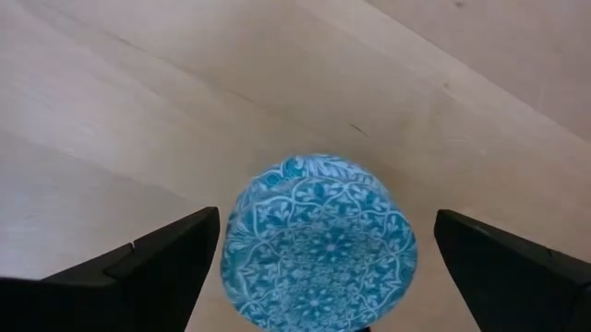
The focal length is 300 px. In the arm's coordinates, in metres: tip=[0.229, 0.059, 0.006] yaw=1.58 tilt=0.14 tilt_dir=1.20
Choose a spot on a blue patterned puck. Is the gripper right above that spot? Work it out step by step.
Blue patterned puck: pixel (318, 244)
Where the gripper would land: (325, 221)
Error right in the image ≈ -0.007 m
Error up in the image ≈ 0.005 m (as if seen from straight overhead; perspective puts the point's pixel below the landing spot)
Image right, in the arm's axes = (cos(yaw), sin(yaw)) = (cos(1.58), sin(1.58)) = (-0.009, 1.000)
Image up, in the arm's axes = (-sin(yaw), cos(yaw)) = (-1.000, -0.009)
Move = error right × image right + error up × image up = -0.007 × (-0.009, 1.000) + 0.005 × (-1.000, -0.009) = (-0.005, -0.007) m
Target = tip + move = (0.229, 0.059) + (-0.005, -0.007) = (0.224, 0.052) m
Distance to move = √((-0.005)² + (-0.007)²) = 0.009 m
Lined up (within 0.02 m)? 0.009 < 0.02, so yes
